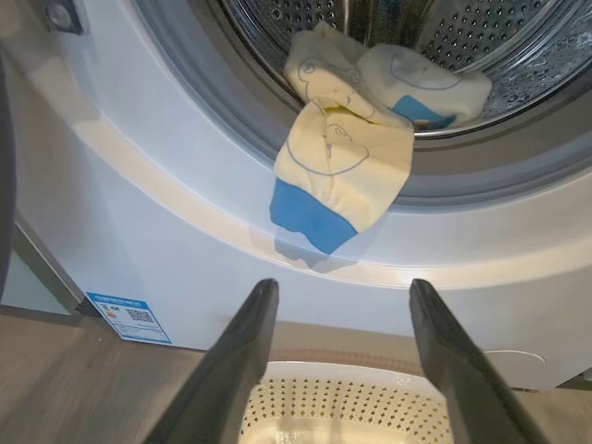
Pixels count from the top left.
### What's the z-distance of the blue cloth located at (300, 213) from the camera? Report lengths in cm.
24.0 cm.

### Work out how long the blue cloth located at (300, 213) is. Report lengths in cm.
6.1 cm.

